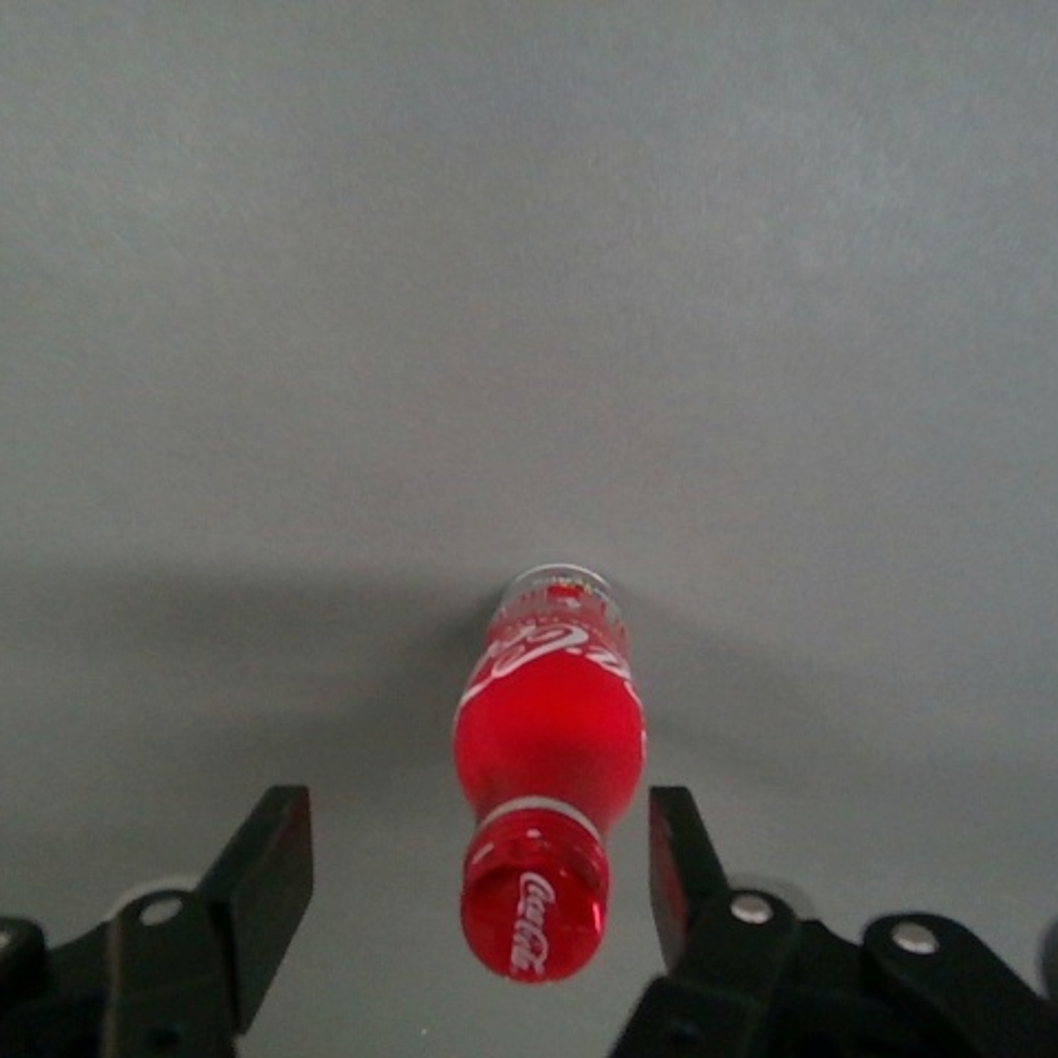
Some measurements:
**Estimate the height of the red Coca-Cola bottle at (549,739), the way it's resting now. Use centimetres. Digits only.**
19.2

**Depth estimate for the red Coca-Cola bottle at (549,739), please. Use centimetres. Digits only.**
18.3

